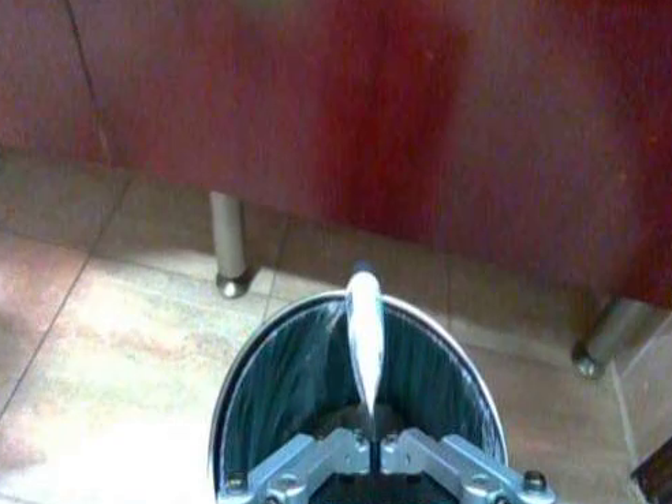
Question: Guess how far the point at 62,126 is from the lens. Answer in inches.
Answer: 20.9 in.

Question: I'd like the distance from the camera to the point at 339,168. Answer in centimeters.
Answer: 50.5 cm.

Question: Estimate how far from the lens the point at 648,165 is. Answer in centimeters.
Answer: 44.5 cm.

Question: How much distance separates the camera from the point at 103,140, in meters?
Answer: 0.533 m.

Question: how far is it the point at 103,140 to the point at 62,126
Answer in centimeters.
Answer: 4.8 cm.

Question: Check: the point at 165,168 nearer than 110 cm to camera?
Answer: Yes.

